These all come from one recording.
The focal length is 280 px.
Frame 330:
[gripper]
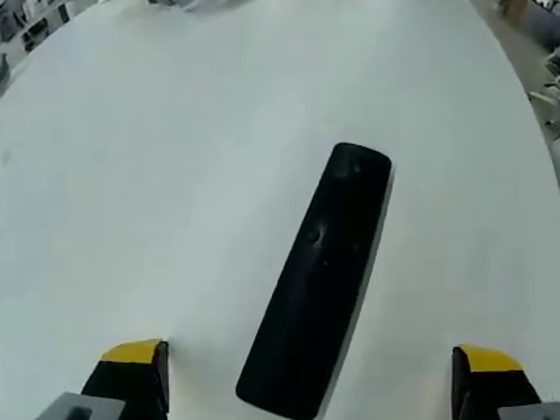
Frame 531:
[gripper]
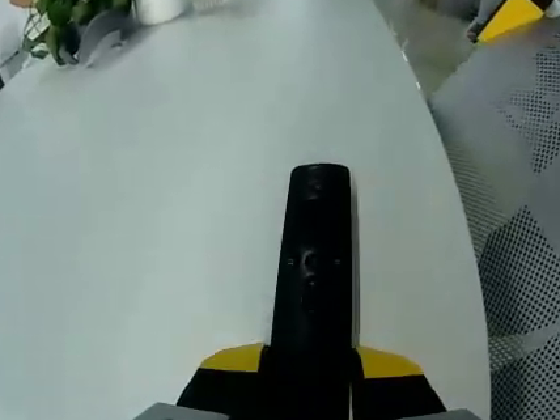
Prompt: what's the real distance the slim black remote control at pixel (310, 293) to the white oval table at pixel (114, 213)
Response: ~0.150 m

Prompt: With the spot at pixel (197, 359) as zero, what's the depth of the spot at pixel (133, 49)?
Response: I'd say 0.241 m.

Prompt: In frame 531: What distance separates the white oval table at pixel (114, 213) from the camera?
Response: Depth: 0.178 m.

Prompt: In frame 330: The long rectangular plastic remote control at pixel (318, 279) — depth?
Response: Roughly 0.126 m from the viewpoint.

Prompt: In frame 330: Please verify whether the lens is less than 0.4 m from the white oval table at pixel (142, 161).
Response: Yep

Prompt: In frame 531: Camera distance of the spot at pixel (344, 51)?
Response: Approximately 0.299 m.

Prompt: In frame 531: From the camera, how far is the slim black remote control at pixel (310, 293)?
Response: 0.125 m.

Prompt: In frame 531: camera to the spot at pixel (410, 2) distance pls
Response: 2.842 m or so.

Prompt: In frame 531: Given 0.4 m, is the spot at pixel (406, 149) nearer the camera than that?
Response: Yep

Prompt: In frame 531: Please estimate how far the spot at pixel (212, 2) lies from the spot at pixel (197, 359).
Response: Approximately 0.548 m.

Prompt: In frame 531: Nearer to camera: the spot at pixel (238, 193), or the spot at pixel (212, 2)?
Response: The spot at pixel (238, 193) is the nearer one.

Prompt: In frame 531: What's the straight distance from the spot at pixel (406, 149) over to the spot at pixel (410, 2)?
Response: About 4.309 m.

